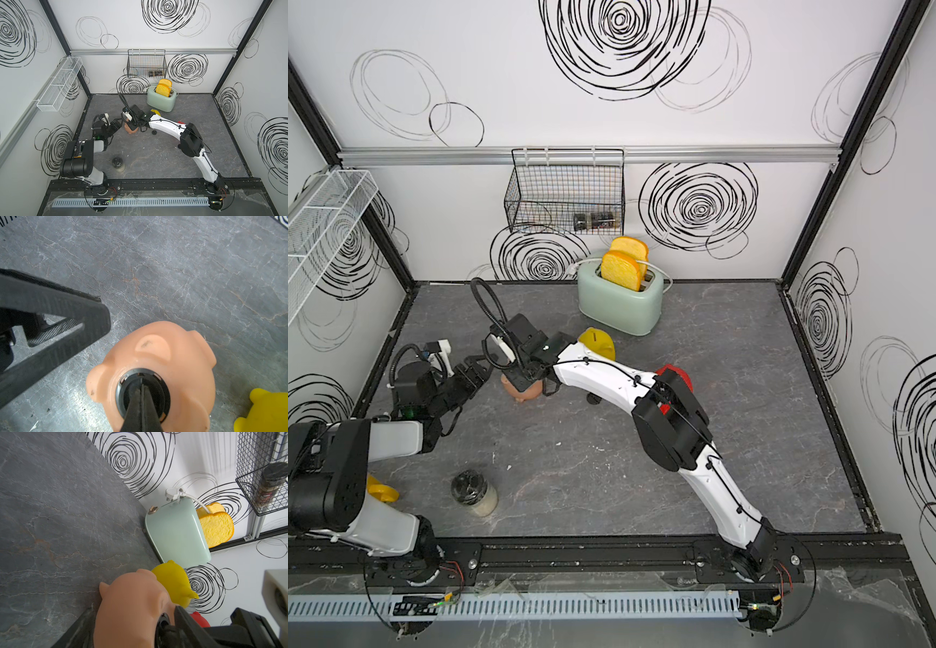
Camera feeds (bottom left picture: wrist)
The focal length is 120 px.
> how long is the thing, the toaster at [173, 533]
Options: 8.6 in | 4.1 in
8.6 in
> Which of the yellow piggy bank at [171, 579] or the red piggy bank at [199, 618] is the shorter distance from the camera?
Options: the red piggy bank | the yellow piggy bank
the yellow piggy bank
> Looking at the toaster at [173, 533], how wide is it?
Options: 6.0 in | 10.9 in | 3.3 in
6.0 in
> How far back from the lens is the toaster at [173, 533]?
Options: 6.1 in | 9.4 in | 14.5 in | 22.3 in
14.5 in
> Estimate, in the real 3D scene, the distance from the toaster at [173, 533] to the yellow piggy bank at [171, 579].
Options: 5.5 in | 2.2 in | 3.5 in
5.5 in
